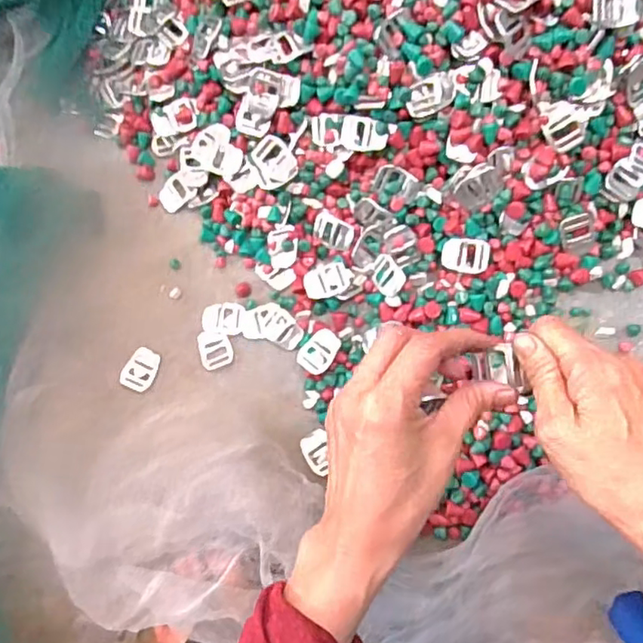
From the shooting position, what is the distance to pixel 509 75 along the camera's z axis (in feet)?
1.576

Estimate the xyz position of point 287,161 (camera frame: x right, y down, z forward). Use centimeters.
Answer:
(-3.1, -14.5, 53.6)

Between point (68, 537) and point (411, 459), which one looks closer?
point (411, 459)

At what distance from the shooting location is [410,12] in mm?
481

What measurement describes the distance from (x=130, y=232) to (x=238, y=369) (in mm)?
176

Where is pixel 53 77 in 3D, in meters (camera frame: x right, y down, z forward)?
(-0.272, -0.248, 0.601)

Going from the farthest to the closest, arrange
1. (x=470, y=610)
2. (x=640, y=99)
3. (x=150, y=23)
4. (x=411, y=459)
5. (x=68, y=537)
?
(x=150, y=23), (x=640, y=99), (x=68, y=537), (x=470, y=610), (x=411, y=459)

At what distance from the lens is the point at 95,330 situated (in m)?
0.565

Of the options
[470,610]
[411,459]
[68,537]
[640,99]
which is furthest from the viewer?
[640,99]

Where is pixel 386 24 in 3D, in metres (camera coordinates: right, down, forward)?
(0.053, -0.243, 0.485)

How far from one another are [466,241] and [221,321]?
23.5cm

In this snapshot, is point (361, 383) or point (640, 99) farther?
point (640, 99)

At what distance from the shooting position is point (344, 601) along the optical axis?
11.06 inches

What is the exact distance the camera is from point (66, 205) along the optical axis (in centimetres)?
59.4

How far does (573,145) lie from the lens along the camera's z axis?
493 millimetres

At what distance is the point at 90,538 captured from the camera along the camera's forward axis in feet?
1.454

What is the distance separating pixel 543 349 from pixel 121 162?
0.461m

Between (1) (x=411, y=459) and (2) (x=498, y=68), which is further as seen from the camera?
(2) (x=498, y=68)

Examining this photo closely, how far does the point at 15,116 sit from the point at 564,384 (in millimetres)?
583

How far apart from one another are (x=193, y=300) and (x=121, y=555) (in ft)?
0.771

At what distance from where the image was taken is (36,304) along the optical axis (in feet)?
1.872

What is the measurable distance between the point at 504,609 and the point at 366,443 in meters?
0.148

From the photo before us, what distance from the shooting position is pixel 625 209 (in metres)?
0.520
